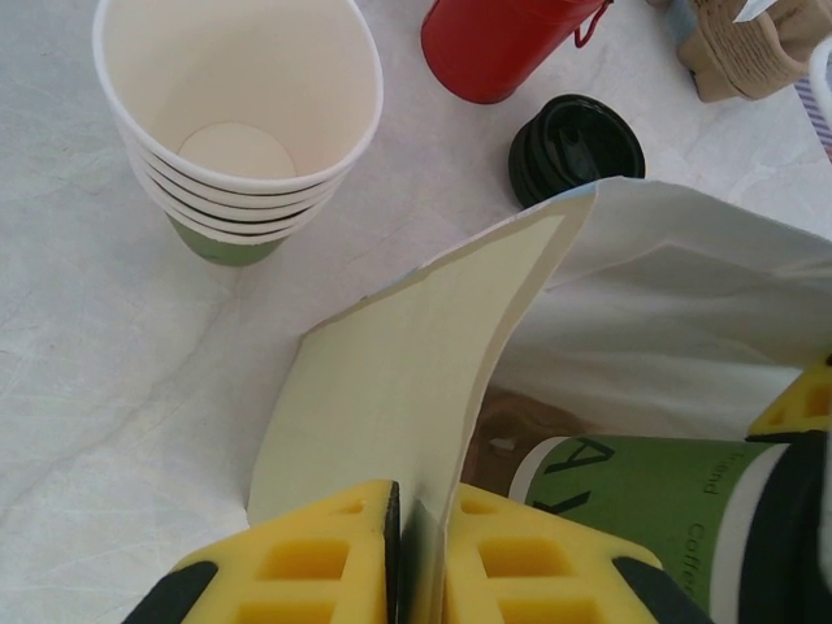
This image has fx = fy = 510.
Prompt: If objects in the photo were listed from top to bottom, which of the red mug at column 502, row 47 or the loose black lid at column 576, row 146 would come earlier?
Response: The red mug

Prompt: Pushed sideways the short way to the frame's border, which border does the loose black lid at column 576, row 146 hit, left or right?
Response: Right

